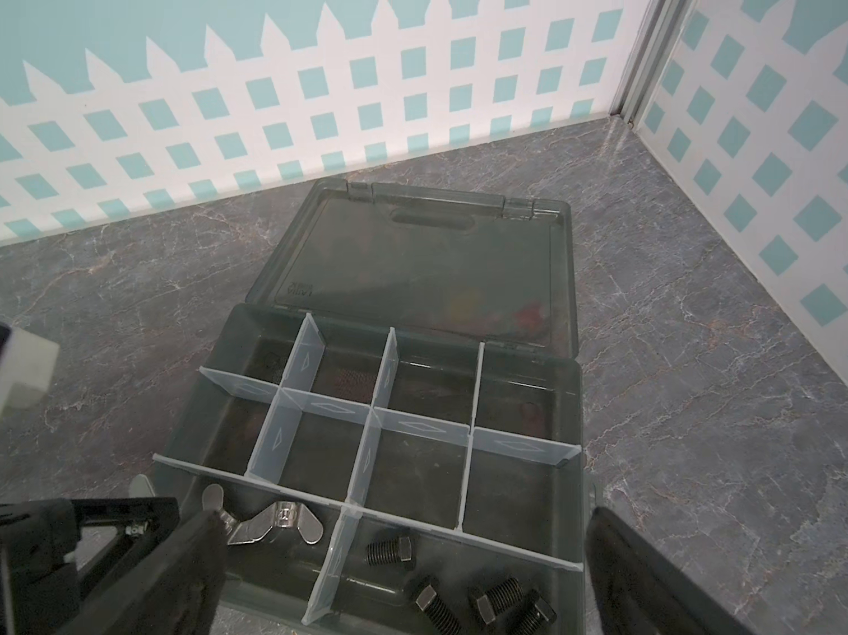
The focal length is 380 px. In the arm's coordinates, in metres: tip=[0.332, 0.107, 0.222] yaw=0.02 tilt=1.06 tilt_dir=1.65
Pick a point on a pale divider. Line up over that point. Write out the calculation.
Pale divider: at (320, 600)
Spot straight below the gripper: (433, 576)
Offset right in the image ≈ -0.070 m
Offset up in the image ≈ -0.015 m
Image right, in the arm's axes = (cos(yaw), sin(yaw)) = (cos(0.02), sin(0.02)) = (1.000, 0.020)
Image up, in the arm's axes = (-sin(yaw), cos(yaw)) = (-0.020, 1.000)
Move = offset right × image right + offset up × image up = -0.070 × (1.000, 0.020) + (-0.015) × (-0.020, 1.000) = (-0.070, -0.016) m
New position = tip + move = (0.332, 0.107) + (-0.070, -0.016) = (0.262, 0.091) m
Distance to move = √((-0.070)² + (-0.016)²) = 0.072 m
Already lined up (within 0.02 m)? 0.072 ≥ 0.02, so no
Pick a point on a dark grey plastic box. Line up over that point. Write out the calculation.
Dark grey plastic box: at (390, 439)
Spot straight below the gripper: (433, 576)
Offset right in the image ≈ -0.034 m
Offset up in the image ≈ 0.092 m
Image right, in the arm's axes = (cos(yaw), sin(yaw)) = (cos(0.02), sin(0.02)) = (1.000, 0.020)
Image up, in the arm's axes = (-sin(yaw), cos(yaw)) = (-0.020, 1.000)
Move = offset right × image right + offset up × image up = -0.034 × (1.000, 0.020) + 0.092 × (-0.020, 1.000) = (-0.036, 0.091) m
New position = tip + move = (0.332, 0.107) + (-0.036, 0.091) = (0.296, 0.198) m
Distance to move = √((-0.036)² + 0.091²) = 0.098 m
Already lined up (within 0.02 m)? 0.098 ≥ 0.02, so no
